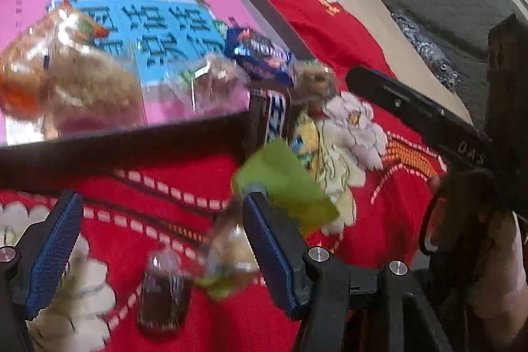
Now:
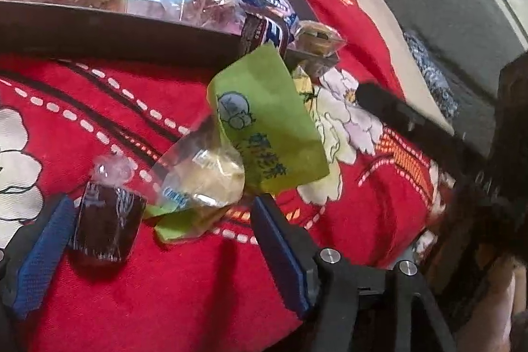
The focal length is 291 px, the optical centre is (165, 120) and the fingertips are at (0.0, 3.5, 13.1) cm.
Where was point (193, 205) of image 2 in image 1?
[234, 273]
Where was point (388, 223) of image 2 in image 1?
[404, 227]
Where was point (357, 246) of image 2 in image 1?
[372, 259]
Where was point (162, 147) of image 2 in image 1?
[200, 226]
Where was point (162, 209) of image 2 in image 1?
[210, 280]
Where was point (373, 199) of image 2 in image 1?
[386, 210]
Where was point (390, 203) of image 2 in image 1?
[404, 207]
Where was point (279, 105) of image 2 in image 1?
[290, 182]
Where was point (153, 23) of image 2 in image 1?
[174, 127]
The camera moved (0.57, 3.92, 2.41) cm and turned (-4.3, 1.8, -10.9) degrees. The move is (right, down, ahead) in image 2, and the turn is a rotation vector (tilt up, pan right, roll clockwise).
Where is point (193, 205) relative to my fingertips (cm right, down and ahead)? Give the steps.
In image 1: (234, 273)
Lens distortion: too large to triangulate
Depth by eye: about 11.9 cm
Right of the camera = (x - centre x) * depth / focal length = (193 - 165) * 11.9 / 291 = 1.1 cm
Down from the camera = (y - centre y) * depth / focal length = (205 - 120) * 11.9 / 291 = 3.5 cm
From the fingertips = (right, down, depth) - fingertips = (1.1, 3.5, 11.9) - (0.0, 3.5, 13.1) = (1.1, 0.0, -1.2) cm
If I closed now, would that point be between the fingertips? yes
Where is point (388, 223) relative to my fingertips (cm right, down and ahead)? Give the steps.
In image 1: (404, 227)
Lens distortion: too large to triangulate
Depth by eye: about 20.1 cm
Right of the camera: about 21.0 cm
Down from the camera: about 9.7 cm
From the fingertips = (right, down, depth) - fingertips = (21.0, 9.7, 20.1) - (0.0, 3.5, 13.1) = (21.0, 6.2, 7.0) cm
If I closed now, would that point be between the fingertips? no
